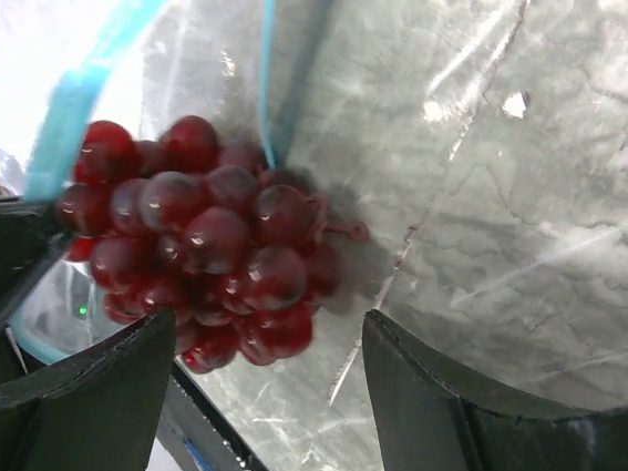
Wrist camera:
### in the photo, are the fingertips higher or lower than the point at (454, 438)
In the photo, the fingertips appear higher than the point at (454, 438).

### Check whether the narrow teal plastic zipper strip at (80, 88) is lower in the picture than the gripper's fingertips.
No.

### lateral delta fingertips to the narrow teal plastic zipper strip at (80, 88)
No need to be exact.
0.06 m left to line up with the narrow teal plastic zipper strip at (80, 88).

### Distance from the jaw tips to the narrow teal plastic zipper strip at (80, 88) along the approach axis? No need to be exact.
0.04 m forward.

